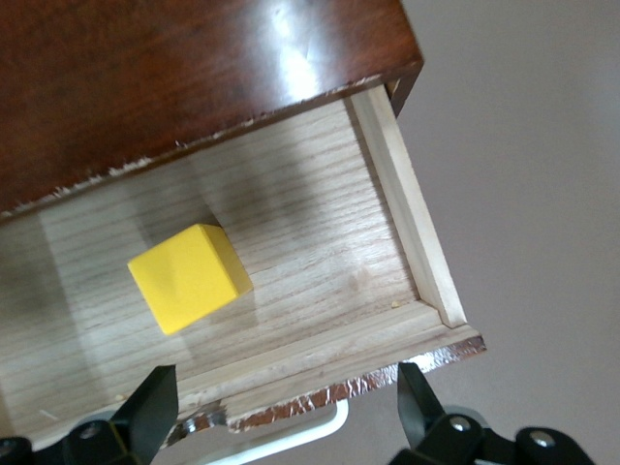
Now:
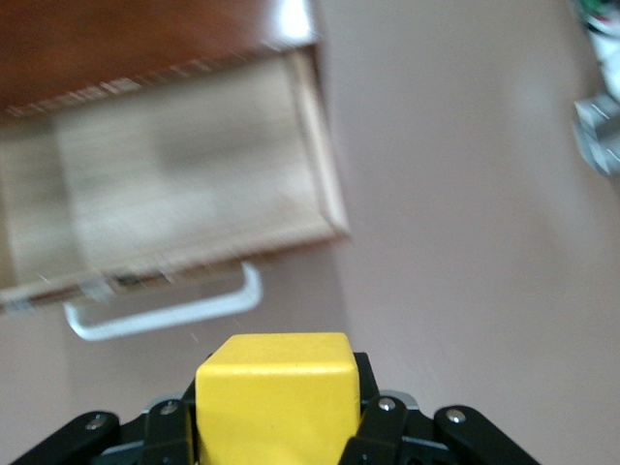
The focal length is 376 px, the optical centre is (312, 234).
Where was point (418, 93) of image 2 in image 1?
[478, 101]
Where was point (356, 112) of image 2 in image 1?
[406, 132]
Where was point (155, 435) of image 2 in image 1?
on the gripper
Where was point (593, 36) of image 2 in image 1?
out of view
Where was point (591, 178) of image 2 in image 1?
out of view
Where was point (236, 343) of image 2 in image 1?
moved
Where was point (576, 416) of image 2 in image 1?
out of view
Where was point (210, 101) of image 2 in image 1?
[243, 153]
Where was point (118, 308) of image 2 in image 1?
hidden
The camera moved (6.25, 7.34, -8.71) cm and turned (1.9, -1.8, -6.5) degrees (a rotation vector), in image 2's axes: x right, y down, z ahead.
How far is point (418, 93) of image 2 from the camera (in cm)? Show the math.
In image 1: (478, 101)
Lens distortion: small
Without the rotation = (478, 101) rotated by (-1.9, 1.8, 6.5) degrees = (504, 133)
Shift in x = 504 − 418 = 86 px
Pixels from centre = 504 − 312 = 192 px
Depth = (focal length × move right − pixels from centre × move ahead) / shift = (376 × 6.25 − 192 × (-8.71)) / 86 = (2350 − (-1672.32)) / 86 = 4022.32 / 86 = 46.8 cm
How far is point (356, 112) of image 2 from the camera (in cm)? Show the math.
In image 1: (406, 132)
Lens distortion: small
Without the rotation = (406, 132) rotated by (-1.9, 1.8, 6.5) degrees = (428, 156)
Shift in x = 428 − 356 = 72 px
Pixels from centre = 428 − 312 = 116 px
Depth = (focal length × move right − pixels from centre × move ahead) / shift = (376 × 6.25 − 116 × (-8.71)) / 72 = (2350 − (-1010.36)) / 72 = 3360.36 / 72 = 46.7 cm
